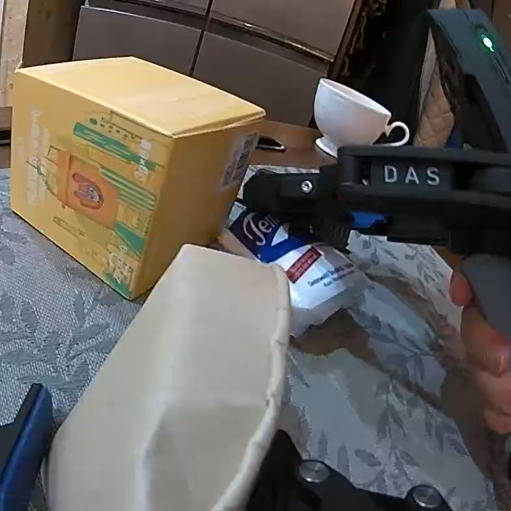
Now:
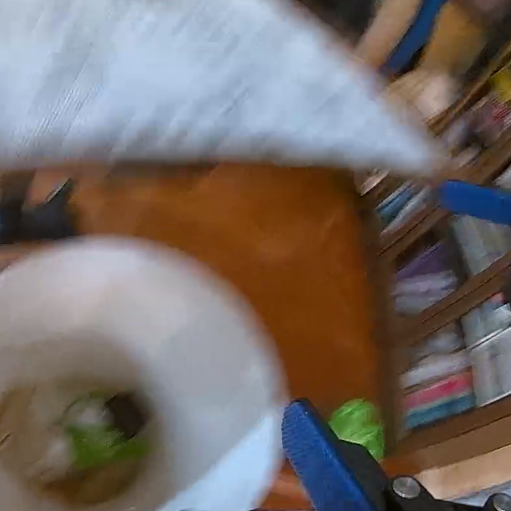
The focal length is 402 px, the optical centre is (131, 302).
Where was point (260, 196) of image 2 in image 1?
hidden
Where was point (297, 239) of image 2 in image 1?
hidden
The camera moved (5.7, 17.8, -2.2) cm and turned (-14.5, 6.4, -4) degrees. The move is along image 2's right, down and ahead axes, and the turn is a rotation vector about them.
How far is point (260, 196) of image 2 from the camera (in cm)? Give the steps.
Same point in image 1: hidden, so can't triangulate
Estimated depth ≈ 130.8 cm
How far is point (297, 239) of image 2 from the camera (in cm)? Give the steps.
Same point in image 1: hidden, so can't triangulate
Estimated depth ≈ 126.2 cm
